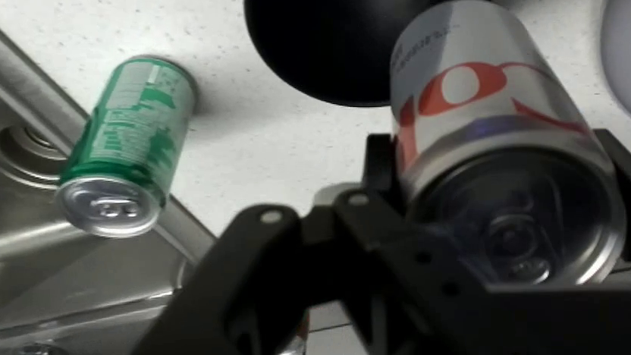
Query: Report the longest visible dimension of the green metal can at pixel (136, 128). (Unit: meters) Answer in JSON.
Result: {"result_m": 0.114}
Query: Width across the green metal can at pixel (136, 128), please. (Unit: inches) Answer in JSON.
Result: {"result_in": 2.2}
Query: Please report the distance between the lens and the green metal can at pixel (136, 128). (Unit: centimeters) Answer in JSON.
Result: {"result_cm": 31.5}
